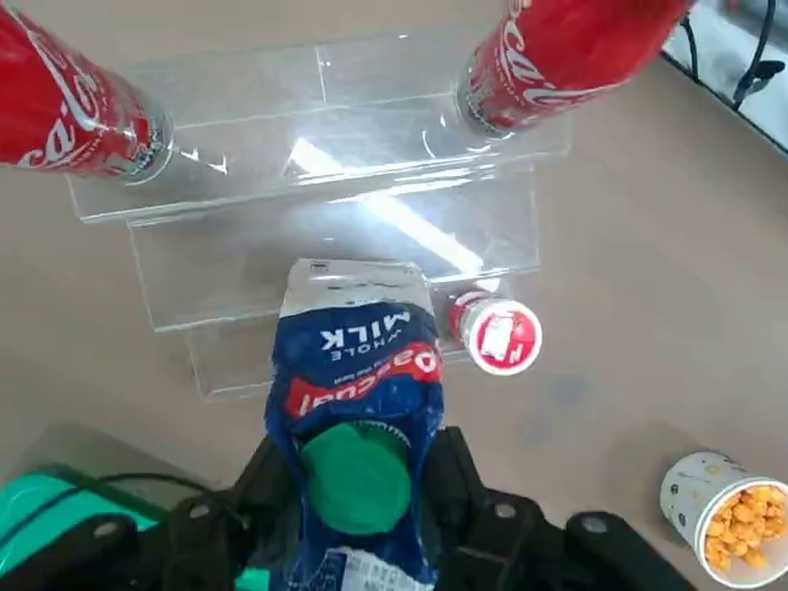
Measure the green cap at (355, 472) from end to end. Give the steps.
Actual size ≈ 2.7 cm
Opposite edges: (350, 424), (363, 535)
Size in the image = √((363 − 350)² + (535 − 424)²) = 112 px
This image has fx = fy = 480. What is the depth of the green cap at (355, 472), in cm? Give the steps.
Depth = focal length × actual size / size in the image = 480 × 2.7 / 112 = 11.6 cm
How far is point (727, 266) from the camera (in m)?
0.479
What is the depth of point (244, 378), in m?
0.443
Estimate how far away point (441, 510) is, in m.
0.110
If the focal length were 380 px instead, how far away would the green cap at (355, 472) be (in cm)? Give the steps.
Depth = focal length × actual size / size in the image = 380 × 2.7 / 112 = 9.2 cm
